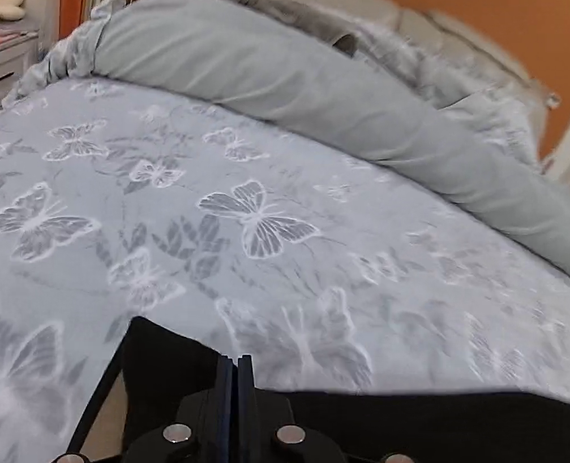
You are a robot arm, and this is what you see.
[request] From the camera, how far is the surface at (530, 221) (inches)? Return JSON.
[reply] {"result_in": 27.1}
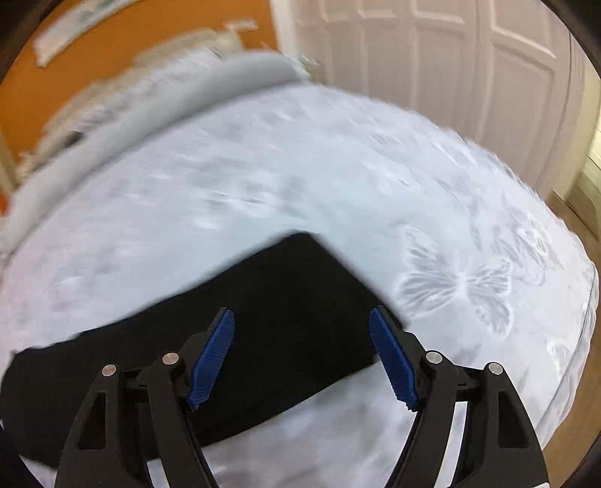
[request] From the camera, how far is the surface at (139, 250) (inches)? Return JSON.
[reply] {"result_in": 9.3}
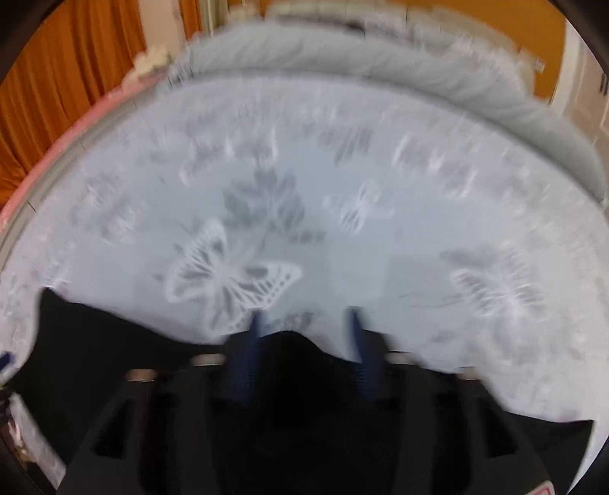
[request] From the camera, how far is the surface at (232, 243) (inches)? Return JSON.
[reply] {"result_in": 8.4}
